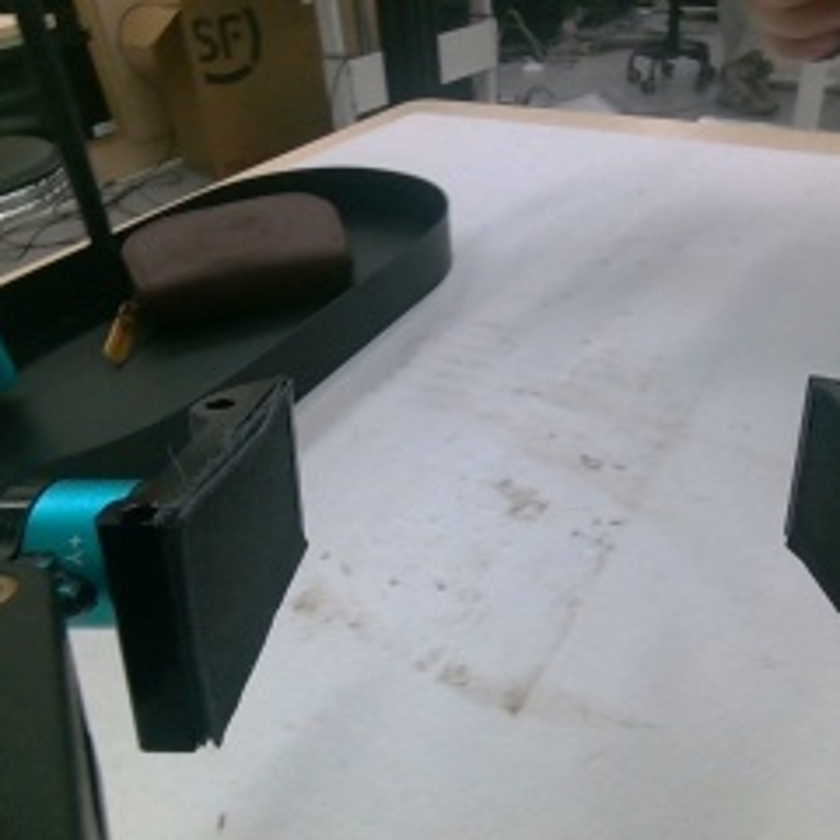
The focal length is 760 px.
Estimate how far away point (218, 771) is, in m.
0.182
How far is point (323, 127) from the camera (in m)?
2.673
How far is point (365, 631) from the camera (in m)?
0.214
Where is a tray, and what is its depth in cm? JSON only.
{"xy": [316, 330], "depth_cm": 30.8}
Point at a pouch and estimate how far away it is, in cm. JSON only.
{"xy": [236, 253], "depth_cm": 36.4}
